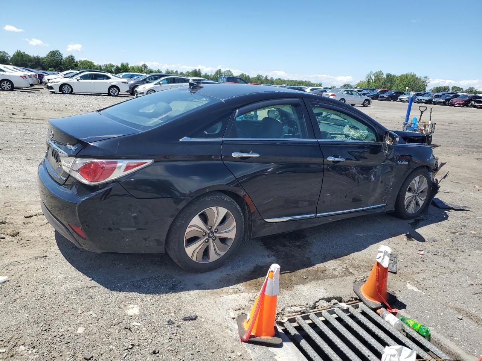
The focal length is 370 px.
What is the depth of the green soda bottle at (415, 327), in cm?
301.0
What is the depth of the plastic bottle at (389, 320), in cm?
311.9
